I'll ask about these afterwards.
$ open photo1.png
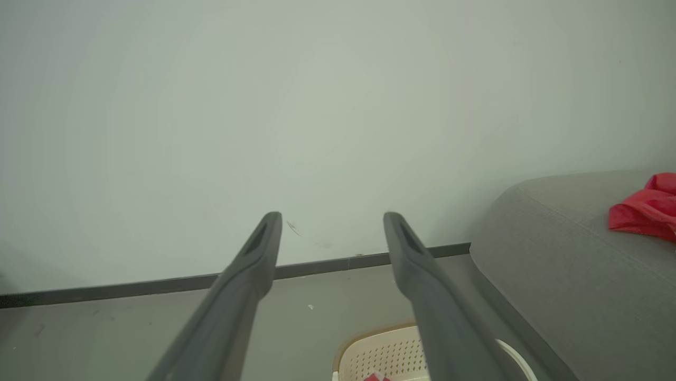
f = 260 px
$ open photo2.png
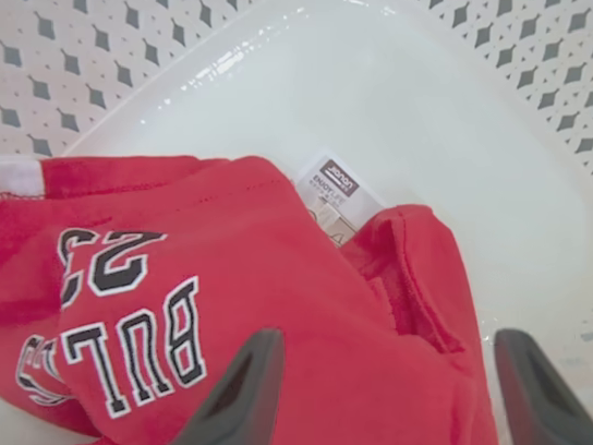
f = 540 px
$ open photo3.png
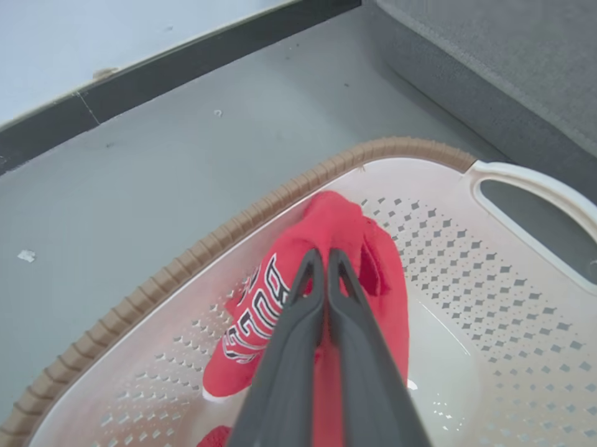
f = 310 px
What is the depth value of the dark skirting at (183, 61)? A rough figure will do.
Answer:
15 inches.
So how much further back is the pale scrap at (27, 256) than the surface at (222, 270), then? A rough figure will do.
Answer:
5 inches.
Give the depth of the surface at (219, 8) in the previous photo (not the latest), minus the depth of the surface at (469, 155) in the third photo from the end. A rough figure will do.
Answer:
-17 inches.
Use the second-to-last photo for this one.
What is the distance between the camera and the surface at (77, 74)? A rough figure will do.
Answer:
8 inches.
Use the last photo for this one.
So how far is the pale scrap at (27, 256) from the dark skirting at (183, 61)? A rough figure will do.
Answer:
11 inches.
